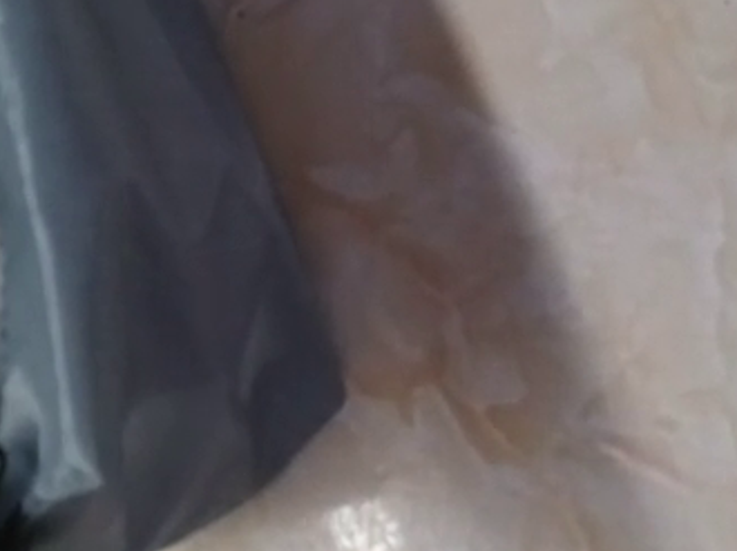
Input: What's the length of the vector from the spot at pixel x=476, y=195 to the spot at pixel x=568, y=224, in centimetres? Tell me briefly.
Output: roughly 2.1cm
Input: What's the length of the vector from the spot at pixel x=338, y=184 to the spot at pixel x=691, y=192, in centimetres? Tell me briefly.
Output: roughly 7.9cm
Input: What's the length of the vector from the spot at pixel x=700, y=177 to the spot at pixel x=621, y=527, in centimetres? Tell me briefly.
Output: roughly 7.2cm
